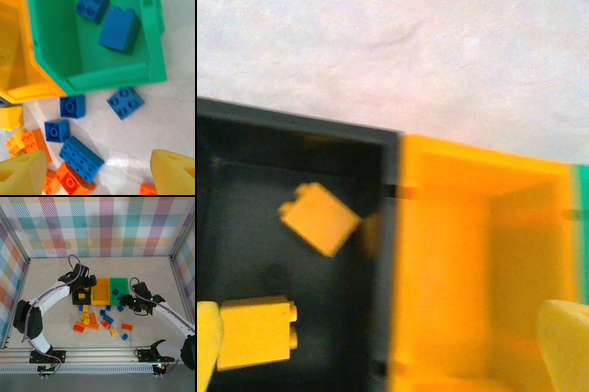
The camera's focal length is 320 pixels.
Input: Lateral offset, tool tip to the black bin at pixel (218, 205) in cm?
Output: Something like 10.8 centimetres to the left.
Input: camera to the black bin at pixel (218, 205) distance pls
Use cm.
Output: About 21.8 centimetres from the camera.
